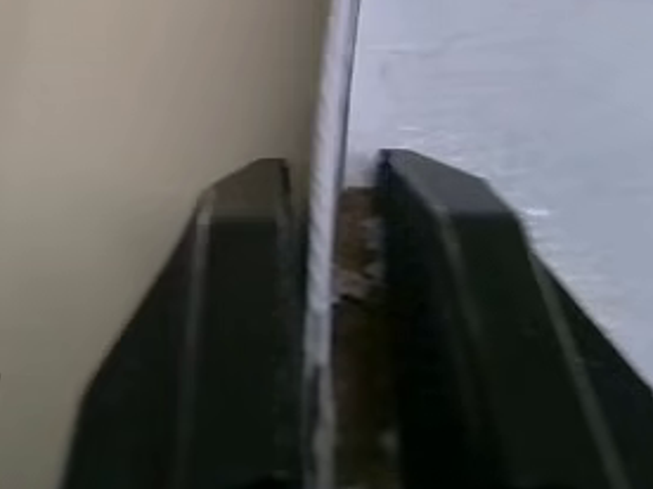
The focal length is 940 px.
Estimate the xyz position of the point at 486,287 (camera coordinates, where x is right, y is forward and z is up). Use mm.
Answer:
(12, 72, -3)

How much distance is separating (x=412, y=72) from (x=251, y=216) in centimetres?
4.1

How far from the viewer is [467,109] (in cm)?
10.9

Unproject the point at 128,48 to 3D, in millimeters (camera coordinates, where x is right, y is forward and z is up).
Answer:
(-25, 114, 25)

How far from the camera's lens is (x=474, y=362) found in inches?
2.63

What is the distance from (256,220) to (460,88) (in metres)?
0.043

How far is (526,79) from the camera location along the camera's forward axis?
0.111 metres

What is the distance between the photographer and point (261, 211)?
0.077m

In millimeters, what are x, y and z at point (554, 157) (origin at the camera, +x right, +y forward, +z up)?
(26, 110, 10)

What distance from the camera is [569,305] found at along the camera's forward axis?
0.073 m

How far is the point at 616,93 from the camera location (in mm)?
113

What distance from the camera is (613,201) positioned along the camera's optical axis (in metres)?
0.110

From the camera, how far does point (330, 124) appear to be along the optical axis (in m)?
0.099

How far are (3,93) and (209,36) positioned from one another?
27 millimetres

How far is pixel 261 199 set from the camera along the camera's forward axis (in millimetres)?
79
